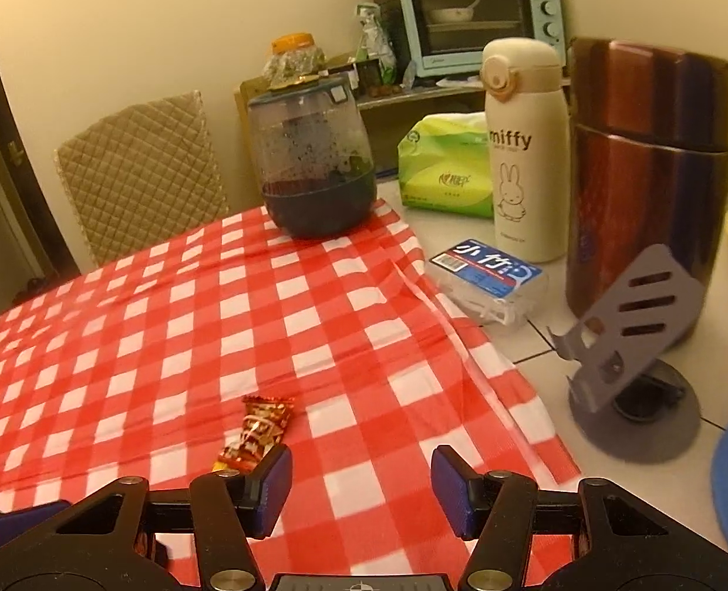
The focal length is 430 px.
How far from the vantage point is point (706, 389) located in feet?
0.705

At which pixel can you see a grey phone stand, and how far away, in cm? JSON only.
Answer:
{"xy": [628, 348], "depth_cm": 18.7}

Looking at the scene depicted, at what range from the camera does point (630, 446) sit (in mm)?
200

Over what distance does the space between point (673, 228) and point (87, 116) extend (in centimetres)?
145.0

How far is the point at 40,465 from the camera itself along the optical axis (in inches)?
10.16

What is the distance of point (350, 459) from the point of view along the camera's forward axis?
0.230 m

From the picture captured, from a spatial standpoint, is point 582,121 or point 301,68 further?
point 301,68

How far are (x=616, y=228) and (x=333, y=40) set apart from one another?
46.74 inches

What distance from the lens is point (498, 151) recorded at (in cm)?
32.7

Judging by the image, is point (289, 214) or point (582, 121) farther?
point (289, 214)

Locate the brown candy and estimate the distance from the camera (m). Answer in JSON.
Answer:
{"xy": [258, 434], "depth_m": 0.243}

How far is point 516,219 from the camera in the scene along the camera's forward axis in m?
0.347

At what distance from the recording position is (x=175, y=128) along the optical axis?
1003 mm

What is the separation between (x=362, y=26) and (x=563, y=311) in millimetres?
1188

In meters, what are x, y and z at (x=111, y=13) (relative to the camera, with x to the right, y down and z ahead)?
(-0.736, -0.875, 0.947)

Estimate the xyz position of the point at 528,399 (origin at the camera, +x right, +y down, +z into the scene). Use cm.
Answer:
(9.6, 5.8, 23.7)

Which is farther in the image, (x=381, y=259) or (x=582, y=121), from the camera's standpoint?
(x=381, y=259)

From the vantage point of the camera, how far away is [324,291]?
0.376m

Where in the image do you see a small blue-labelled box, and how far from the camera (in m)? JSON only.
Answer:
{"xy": [489, 282], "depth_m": 0.298}

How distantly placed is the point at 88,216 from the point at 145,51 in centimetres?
52.0

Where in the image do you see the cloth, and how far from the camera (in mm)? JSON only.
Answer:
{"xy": [155, 323], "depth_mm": 392}
